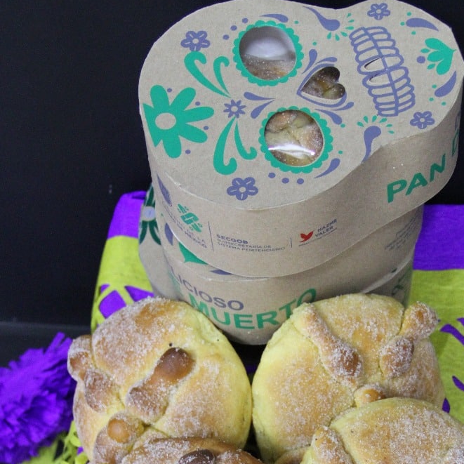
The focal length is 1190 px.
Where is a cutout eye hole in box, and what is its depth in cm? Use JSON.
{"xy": [268, 52], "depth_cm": 63.9}
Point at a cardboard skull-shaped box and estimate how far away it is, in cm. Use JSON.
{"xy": [298, 127], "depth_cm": 61.5}
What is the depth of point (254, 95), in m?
0.616
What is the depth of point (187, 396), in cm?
65.4
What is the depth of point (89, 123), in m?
0.834
